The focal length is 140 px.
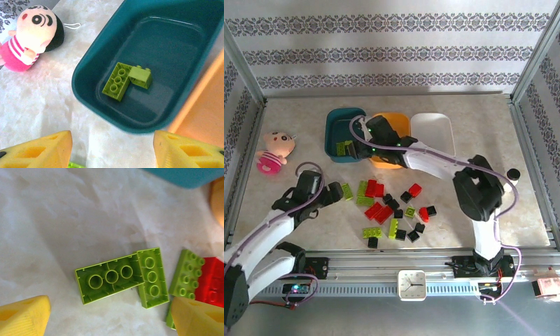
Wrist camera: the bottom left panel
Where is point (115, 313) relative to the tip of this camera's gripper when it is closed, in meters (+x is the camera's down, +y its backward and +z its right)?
(0.031, -0.055, 0.005)

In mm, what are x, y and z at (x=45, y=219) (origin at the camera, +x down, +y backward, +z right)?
(-33, -134, -63)

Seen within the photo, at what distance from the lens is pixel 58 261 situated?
135 millimetres

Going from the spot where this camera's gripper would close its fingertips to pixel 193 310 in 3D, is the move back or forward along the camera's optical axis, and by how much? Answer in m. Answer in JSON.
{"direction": "back", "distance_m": 0.023}

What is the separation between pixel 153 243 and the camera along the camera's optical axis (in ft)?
0.569

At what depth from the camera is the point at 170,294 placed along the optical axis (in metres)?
0.170

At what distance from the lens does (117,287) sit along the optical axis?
137 millimetres

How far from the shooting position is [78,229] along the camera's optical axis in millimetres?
144

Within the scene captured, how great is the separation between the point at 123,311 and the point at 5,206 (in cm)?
15.6

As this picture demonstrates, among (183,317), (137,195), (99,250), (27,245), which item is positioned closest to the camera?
(183,317)

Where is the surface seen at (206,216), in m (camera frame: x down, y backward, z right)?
(-0.057, -0.210, 0.150)

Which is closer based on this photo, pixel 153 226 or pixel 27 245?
pixel 27 245

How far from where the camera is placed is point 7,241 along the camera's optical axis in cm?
12.2

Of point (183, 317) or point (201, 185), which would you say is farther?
point (201, 185)

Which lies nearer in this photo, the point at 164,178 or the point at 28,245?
the point at 28,245

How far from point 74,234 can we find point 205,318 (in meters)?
0.123

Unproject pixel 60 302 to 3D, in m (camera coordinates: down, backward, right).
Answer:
(0.048, -0.132, -0.048)

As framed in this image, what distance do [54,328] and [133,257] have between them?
10.2cm

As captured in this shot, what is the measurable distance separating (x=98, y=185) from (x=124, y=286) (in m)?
0.114

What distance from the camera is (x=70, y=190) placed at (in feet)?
0.475

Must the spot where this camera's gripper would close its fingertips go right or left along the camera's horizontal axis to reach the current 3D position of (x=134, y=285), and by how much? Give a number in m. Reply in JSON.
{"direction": "right", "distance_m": 0.023}

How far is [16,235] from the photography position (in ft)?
0.409

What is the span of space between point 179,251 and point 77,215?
0.459 ft

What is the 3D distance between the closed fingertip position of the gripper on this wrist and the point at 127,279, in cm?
5.4

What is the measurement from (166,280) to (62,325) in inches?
5.13

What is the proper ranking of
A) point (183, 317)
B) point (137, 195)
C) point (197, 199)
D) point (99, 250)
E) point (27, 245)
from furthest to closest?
point (197, 199) → point (137, 195) → point (99, 250) → point (27, 245) → point (183, 317)

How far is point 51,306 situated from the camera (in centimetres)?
12.9
